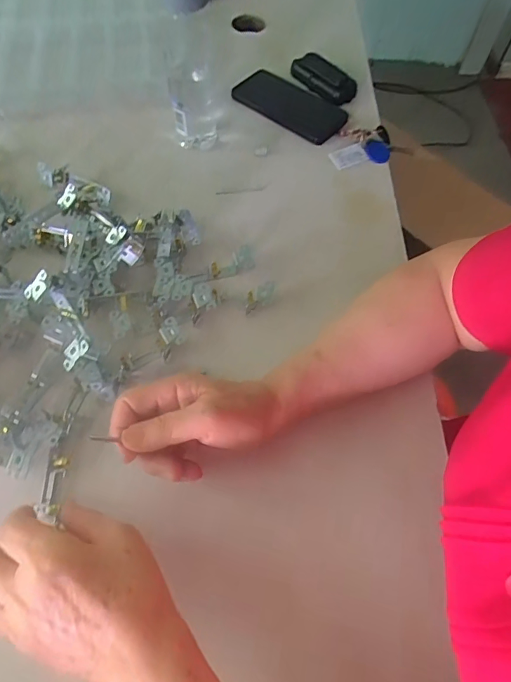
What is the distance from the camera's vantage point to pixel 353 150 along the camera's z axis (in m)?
0.581

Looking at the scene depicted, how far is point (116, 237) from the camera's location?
48.2cm

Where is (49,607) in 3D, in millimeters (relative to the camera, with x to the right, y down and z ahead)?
(-121, 157, 252)

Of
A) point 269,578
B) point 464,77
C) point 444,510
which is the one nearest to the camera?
point 444,510

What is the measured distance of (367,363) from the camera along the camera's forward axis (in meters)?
0.382

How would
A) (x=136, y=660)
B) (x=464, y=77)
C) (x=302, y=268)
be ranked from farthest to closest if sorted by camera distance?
(x=464, y=77), (x=302, y=268), (x=136, y=660)

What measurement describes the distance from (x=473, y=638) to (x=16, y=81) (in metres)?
0.780

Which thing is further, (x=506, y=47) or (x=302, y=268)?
(x=506, y=47)

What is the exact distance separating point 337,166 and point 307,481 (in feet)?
1.335

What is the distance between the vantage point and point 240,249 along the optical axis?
478 millimetres

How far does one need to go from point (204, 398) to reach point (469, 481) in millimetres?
189

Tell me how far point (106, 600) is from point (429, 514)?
0.945 ft

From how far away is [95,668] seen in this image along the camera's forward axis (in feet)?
0.816

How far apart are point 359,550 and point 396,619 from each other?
5.9 centimetres

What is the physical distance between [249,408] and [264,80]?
0.553m

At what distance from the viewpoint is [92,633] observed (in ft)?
0.814

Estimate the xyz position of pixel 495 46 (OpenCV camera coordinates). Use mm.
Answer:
(1032, -1261, 1833)

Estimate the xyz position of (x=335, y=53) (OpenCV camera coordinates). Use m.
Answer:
(0.111, -0.395, 0.589)

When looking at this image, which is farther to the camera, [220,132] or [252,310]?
[220,132]

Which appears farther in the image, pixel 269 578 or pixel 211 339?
pixel 211 339

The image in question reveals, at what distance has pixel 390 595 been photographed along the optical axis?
1.223ft

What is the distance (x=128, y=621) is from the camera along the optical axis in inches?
9.80

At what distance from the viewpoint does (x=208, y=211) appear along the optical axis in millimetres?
555
